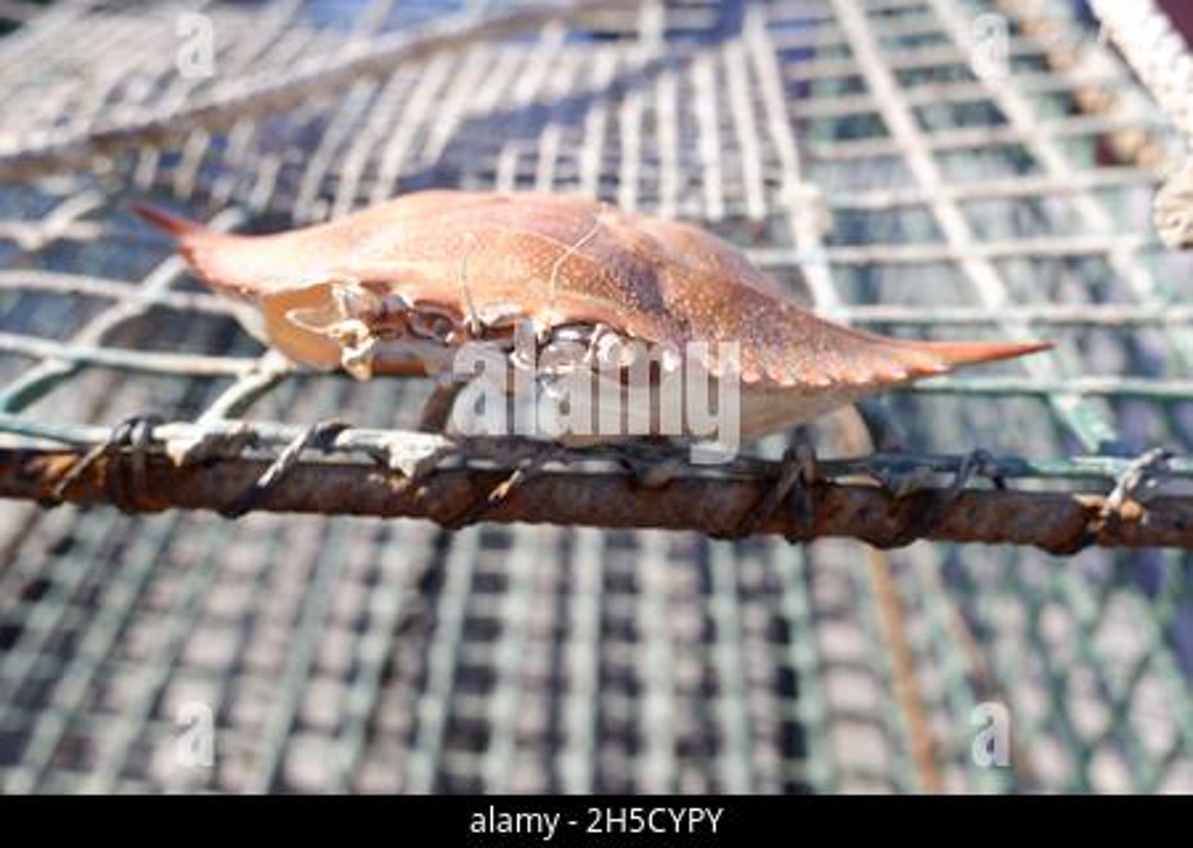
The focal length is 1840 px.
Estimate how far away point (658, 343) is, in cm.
25.6
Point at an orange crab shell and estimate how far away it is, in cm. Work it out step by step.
Position in the image: (560, 287)
Edge pixels: (139, 208), (1045, 343)
Apparent size = √((1045 − 139)² + (343 − 208)²) = 916 px
Real size ≈ 13.5 cm
Depth = focal length × real size ÷ apparent size = 1840 × 13.5 ÷ 916 = 27.1 cm
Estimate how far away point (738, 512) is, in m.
0.28
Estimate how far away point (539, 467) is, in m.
0.28
